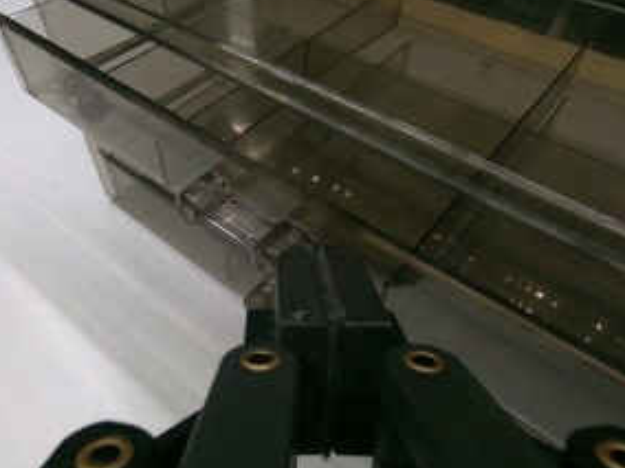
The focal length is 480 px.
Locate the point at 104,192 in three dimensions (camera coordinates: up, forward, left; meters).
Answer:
(0.021, 0.232, 0.105)

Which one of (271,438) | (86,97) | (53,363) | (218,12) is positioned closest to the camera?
(271,438)

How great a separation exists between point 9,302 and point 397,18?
0.217 meters

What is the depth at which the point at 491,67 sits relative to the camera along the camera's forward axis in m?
0.221

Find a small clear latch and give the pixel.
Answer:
(234, 216)

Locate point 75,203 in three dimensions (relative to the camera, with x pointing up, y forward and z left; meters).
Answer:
(0.015, 0.227, 0.117)

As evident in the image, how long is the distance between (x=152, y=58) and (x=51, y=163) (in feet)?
0.477

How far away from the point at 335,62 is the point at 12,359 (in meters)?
0.189

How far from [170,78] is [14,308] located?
127mm

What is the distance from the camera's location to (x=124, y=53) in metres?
0.140

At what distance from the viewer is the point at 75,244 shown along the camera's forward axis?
0.693ft

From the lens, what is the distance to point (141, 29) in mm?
131

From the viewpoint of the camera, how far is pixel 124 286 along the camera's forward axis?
0.199 metres

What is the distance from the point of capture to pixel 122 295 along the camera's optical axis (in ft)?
0.645

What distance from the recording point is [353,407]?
76 millimetres

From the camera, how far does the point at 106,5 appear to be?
0.144m

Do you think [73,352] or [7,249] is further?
[7,249]

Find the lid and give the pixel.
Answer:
[417, 157]

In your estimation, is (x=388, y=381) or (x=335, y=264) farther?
(x=335, y=264)
